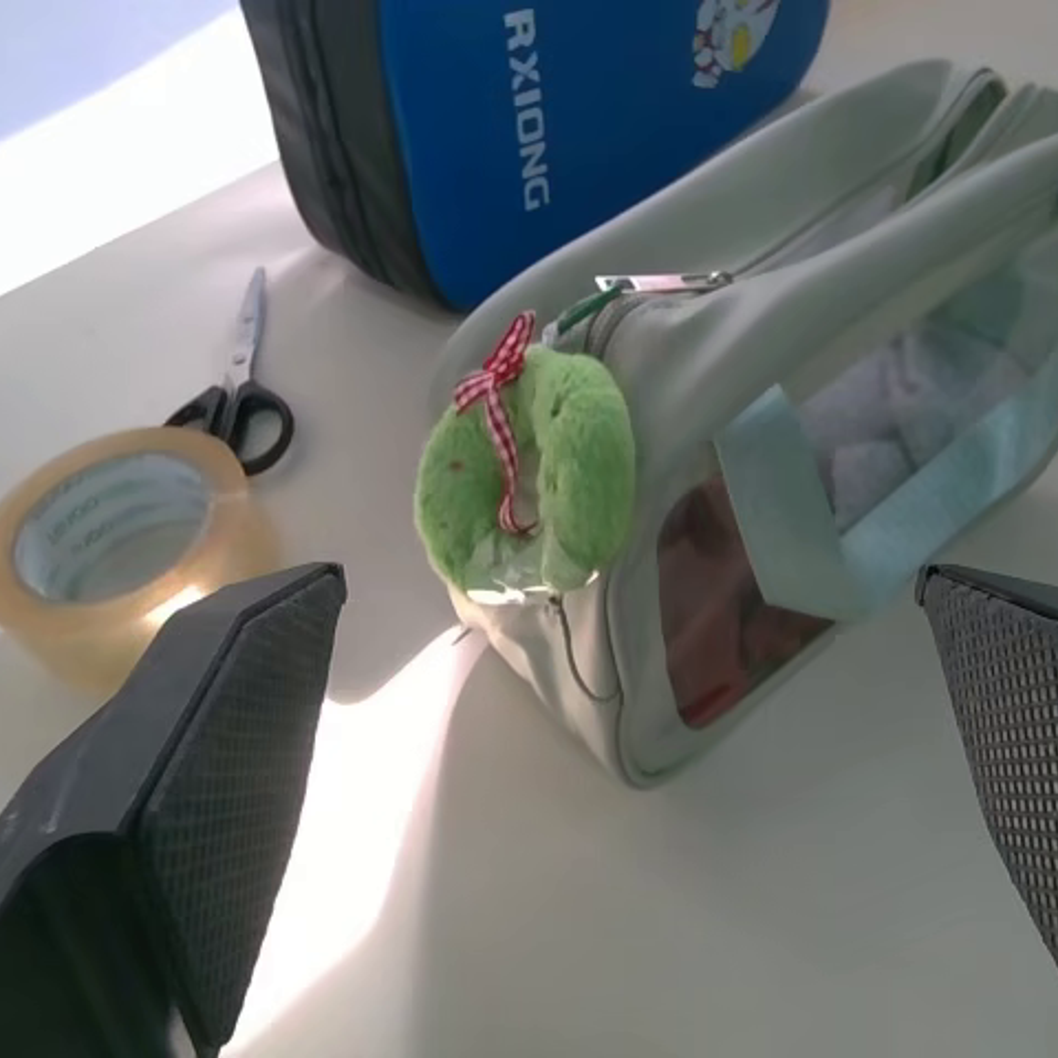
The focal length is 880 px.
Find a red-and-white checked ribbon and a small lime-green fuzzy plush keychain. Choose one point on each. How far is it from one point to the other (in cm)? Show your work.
Red-and-white checked ribbon: at (481, 386), depth ≈ 20.1 cm
Small lime-green fuzzy plush keychain: at (545, 406), depth ≈ 18.9 cm
Offset in the image plane ≈ 1.6 cm
Depth offset = 20.1 - 18.9 = 1.2 cm
Distance = √(offset in the image plane² + depth offset²) = √(1.6² + 1.2²) = 2.0 cm
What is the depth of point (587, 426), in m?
0.182
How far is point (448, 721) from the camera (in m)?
0.311
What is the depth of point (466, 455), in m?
0.199
